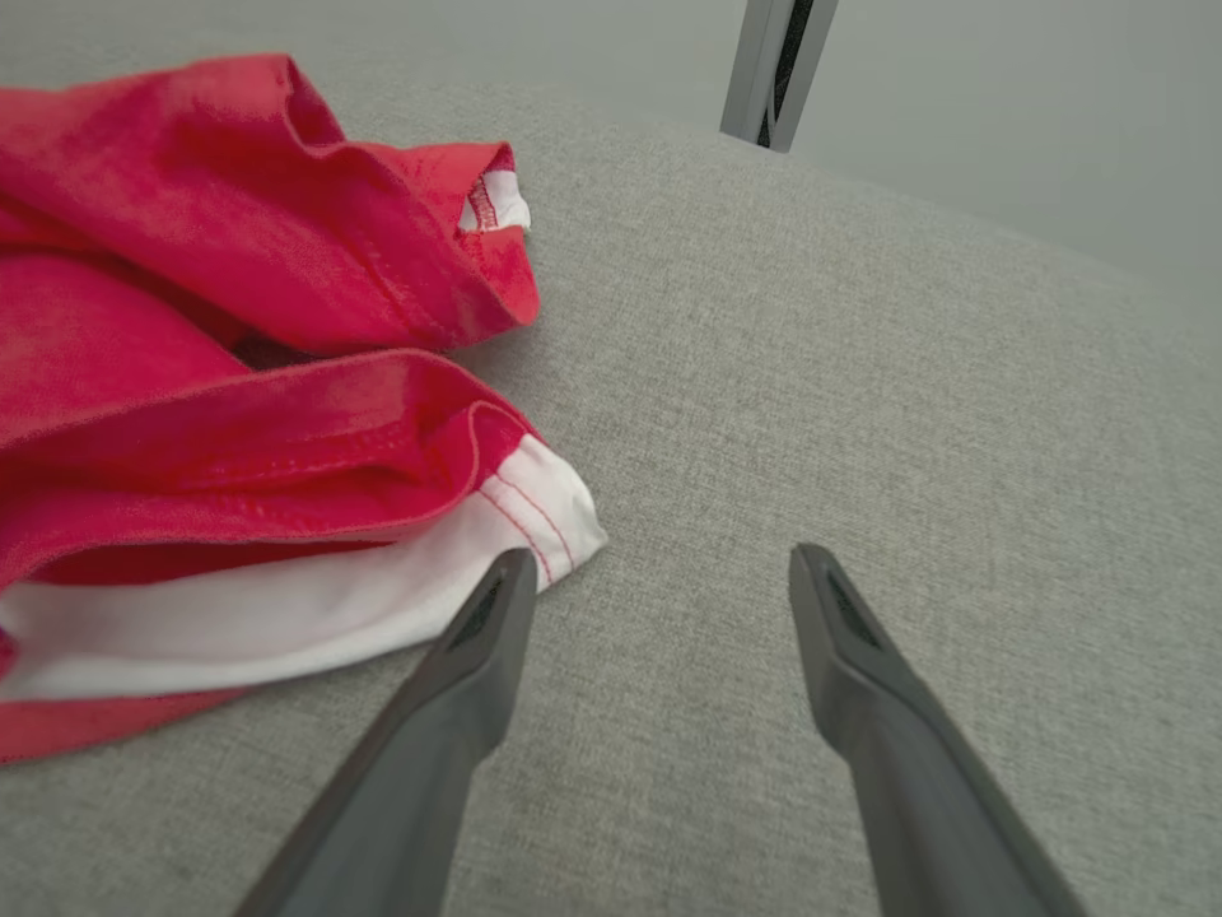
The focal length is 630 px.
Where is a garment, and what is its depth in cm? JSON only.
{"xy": [158, 526], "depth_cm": 8.5}
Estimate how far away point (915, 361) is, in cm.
20.1
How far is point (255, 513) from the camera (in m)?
0.094
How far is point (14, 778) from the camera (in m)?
0.099
